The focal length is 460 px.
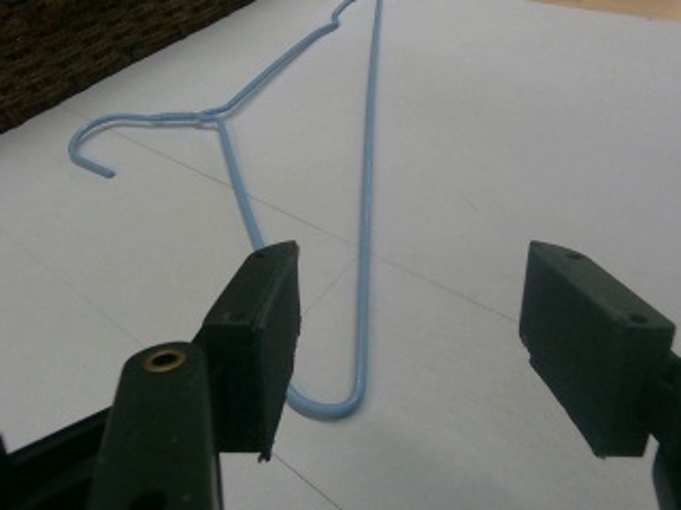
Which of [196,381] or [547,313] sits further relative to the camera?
[547,313]

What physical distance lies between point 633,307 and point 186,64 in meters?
0.380

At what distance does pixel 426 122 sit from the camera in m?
0.278

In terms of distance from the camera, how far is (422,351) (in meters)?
0.177

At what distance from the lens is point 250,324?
0.233 ft

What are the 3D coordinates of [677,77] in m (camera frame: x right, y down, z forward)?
(0.211, -0.111, 0.274)

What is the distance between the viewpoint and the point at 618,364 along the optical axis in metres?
0.068

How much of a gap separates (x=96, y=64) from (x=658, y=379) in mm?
411

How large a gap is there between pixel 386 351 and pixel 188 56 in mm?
319

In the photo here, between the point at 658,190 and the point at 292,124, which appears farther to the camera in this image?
the point at 292,124

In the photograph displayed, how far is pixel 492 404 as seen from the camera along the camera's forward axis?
15.9 cm

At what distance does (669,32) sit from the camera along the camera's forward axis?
31.2 cm

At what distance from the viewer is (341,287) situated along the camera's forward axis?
204 mm

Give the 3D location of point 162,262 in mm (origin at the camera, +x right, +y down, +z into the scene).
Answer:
(-86, 4, 230)

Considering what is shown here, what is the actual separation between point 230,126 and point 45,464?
26.9 centimetres

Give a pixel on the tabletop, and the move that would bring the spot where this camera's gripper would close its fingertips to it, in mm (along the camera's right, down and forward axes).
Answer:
(447, 211), offset (37, -28, 114)

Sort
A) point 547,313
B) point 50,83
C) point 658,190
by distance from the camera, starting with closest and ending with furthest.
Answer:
point 547,313, point 658,190, point 50,83

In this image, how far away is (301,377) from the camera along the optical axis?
0.178 m
